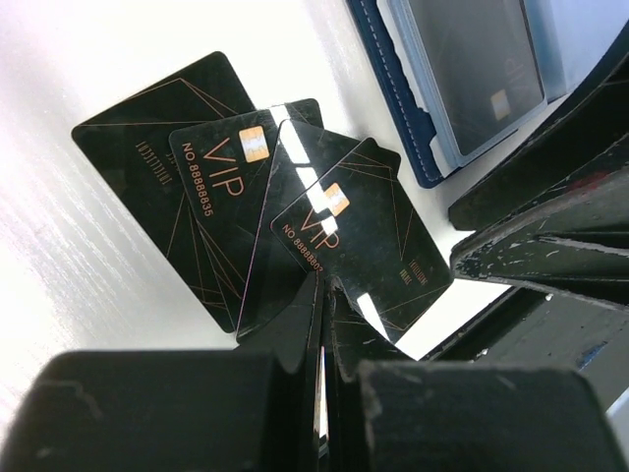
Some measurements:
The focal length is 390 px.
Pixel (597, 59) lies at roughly 18.4 centimetres from the camera.
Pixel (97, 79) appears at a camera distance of 11.1 centimetres.
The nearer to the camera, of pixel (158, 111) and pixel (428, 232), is pixel (158, 111).
